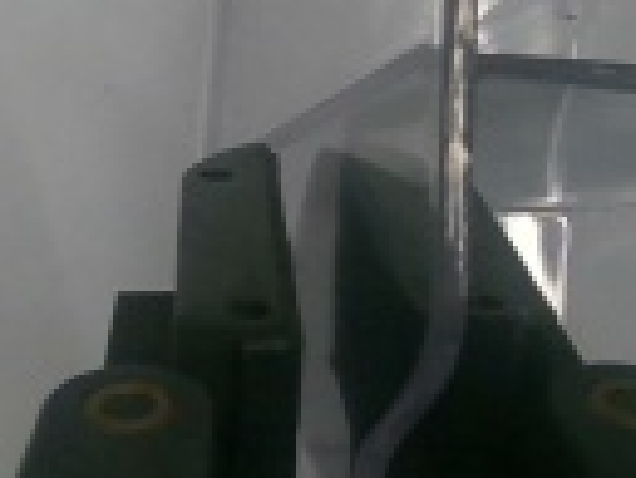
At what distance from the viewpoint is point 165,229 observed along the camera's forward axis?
0.162 m

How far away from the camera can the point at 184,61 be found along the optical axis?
164 millimetres

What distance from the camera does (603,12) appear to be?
0.620ft

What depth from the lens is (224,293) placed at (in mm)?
78

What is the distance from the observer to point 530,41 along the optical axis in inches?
7.24

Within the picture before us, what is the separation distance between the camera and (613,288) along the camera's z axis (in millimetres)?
190

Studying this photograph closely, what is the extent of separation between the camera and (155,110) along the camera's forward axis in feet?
0.532

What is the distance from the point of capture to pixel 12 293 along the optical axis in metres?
0.154

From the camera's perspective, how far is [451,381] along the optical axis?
0.072 metres
